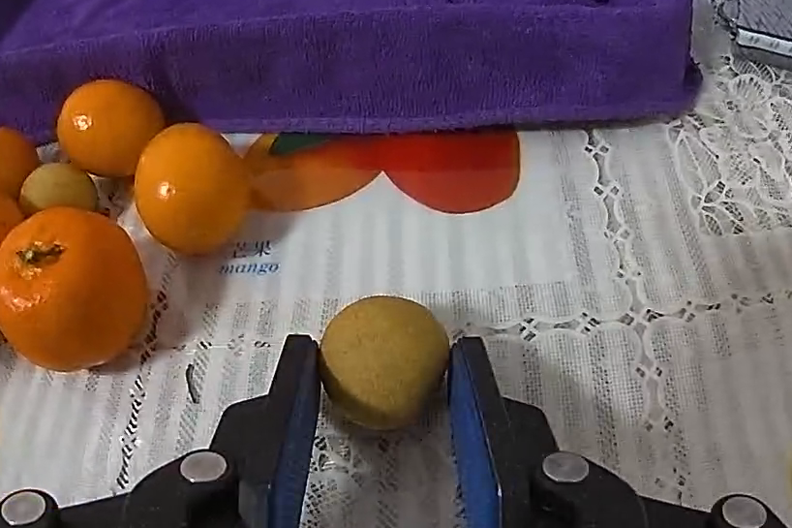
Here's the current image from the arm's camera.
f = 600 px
quick q: the mandarin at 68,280 or the small tan round fruit at 384,346, which is smaller in real life? Answer: the small tan round fruit
Measured from the camera's view, what's the offset of the small tan round fruit at 384,346 from the mandarin at 68,280 in left/right, up/down and forward/back? (Unit: cm) Answer: right 7.1 cm, then down 0.9 cm, then back 1.1 cm
